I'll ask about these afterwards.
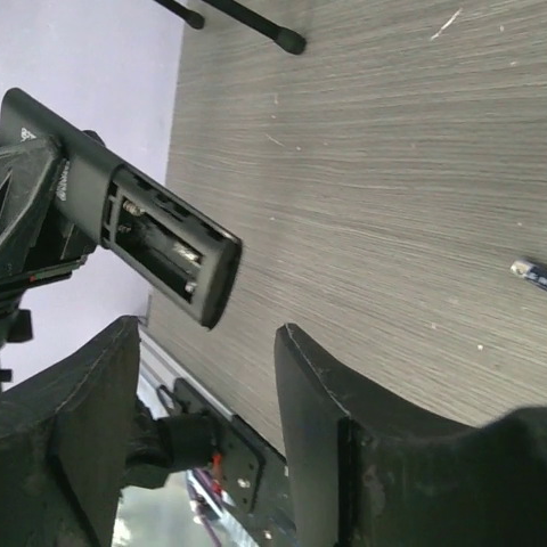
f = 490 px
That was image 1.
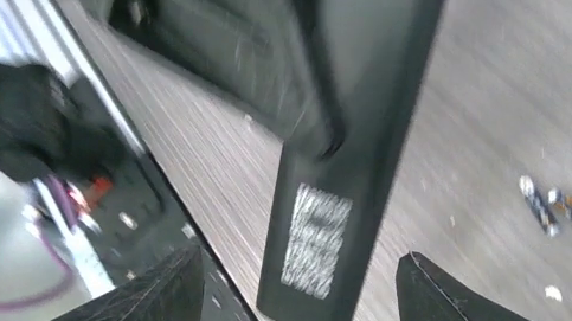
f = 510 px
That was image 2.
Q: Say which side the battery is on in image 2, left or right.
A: right
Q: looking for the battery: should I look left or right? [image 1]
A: right
